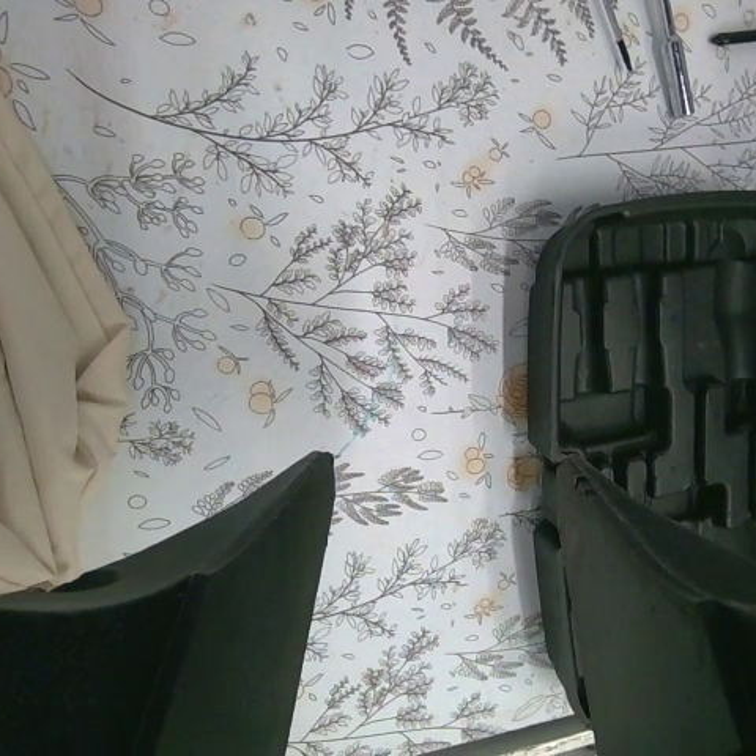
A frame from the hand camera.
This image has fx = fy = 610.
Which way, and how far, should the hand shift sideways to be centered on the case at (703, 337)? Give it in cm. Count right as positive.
+12.4
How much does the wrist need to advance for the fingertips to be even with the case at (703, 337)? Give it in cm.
12.7
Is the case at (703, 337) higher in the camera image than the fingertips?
yes
